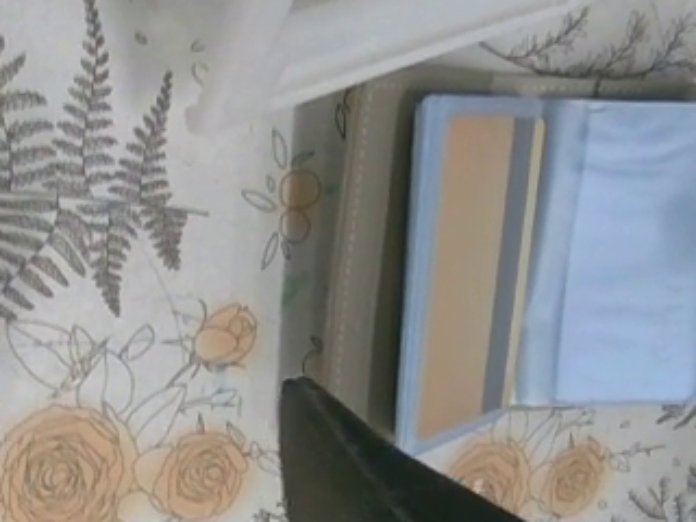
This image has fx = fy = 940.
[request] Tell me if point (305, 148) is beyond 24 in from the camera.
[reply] No
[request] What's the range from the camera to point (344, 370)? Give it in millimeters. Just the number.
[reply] 250
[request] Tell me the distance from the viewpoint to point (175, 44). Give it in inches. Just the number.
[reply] 8.9
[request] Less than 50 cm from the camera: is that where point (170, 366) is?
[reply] Yes
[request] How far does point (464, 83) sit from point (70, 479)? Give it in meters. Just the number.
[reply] 0.156
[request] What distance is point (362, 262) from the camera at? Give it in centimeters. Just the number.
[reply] 24.4
